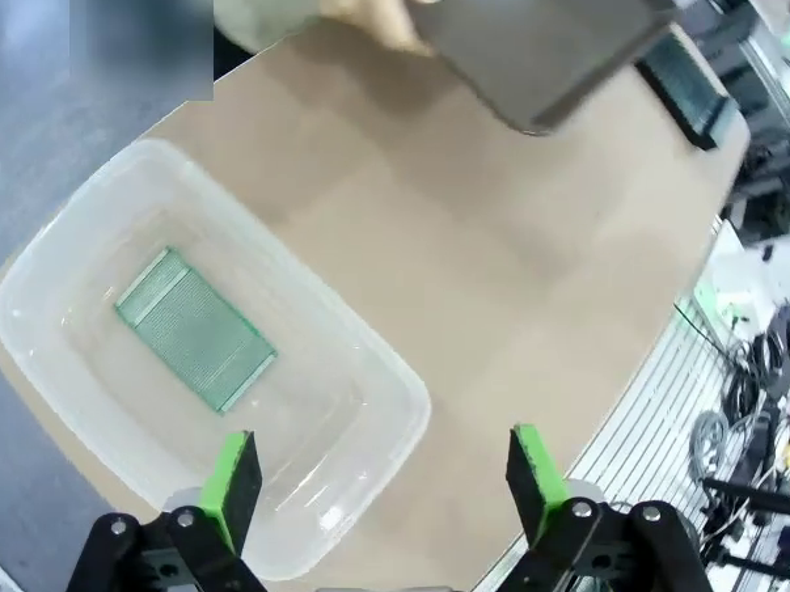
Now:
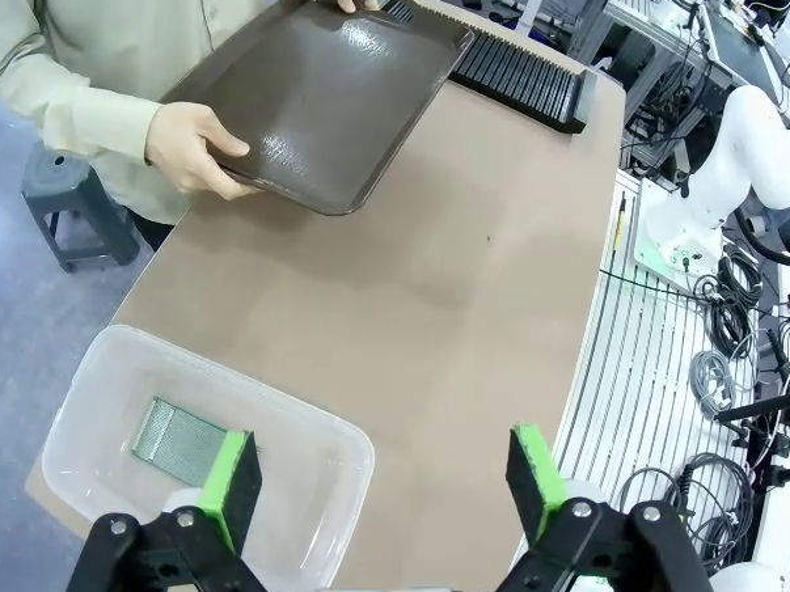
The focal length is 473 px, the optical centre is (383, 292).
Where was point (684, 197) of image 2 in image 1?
[764, 260]
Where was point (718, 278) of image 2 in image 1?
[751, 348]
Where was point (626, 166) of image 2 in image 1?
hidden
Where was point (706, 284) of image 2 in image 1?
[740, 349]
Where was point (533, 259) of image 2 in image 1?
[628, 257]
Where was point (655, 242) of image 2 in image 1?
[715, 287]
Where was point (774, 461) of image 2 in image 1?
[725, 542]
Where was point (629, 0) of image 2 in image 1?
[765, 49]
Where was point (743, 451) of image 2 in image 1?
[704, 519]
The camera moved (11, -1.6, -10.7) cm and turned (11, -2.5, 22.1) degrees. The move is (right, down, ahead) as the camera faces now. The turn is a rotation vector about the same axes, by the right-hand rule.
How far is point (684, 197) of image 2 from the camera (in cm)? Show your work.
In image 1: (764, 260)
Lens distortion: too large to triangulate
Depth by eye ≈ 79.2 cm
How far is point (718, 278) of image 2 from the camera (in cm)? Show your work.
In image 1: (751, 348)
Lens distortion: too large to triangulate
Depth by eye ≈ 88.1 cm
